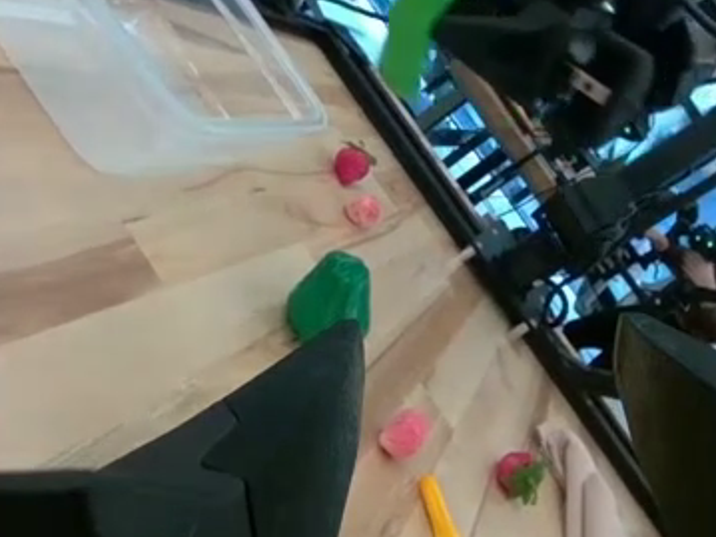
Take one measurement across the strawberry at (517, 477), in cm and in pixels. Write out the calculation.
Physical size: about 3.5 cm
Opposite edges: (510, 498), (526, 453)
Size in pixels = sqrt((526 - 510)^2 + (498 - 453)^2) = 48 px
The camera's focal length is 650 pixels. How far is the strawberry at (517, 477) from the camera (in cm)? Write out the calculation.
Distance from the camera = focal length * physical size / size in pixels = 650 * 3.5 / 48 = 47.4 cm
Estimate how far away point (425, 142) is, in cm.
85.2
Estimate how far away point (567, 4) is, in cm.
38.9
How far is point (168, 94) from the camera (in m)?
0.28
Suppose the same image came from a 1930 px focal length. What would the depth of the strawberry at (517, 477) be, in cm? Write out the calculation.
Distance from the camera = focal length * physical size / size in pixels = 1930 * 3.5 / 48 = 140.7 cm
